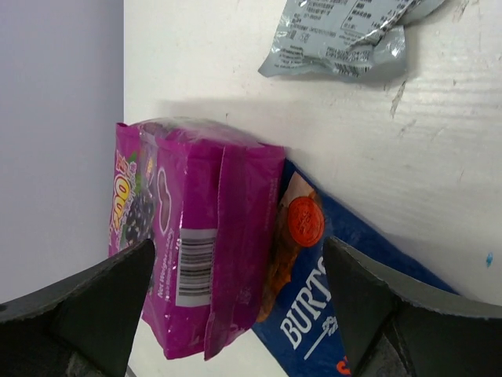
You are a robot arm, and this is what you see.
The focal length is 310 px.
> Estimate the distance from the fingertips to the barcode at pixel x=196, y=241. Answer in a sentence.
Measured at the fingertips, my distance to the barcode at pixel x=196, y=241 is 27 millimeters.
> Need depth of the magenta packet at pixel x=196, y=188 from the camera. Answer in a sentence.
The depth at the magenta packet is 156 millimeters.
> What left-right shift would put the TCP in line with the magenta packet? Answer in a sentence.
The horizontal offset in the image from the tool tip to the magenta packet is 22 millimeters left.
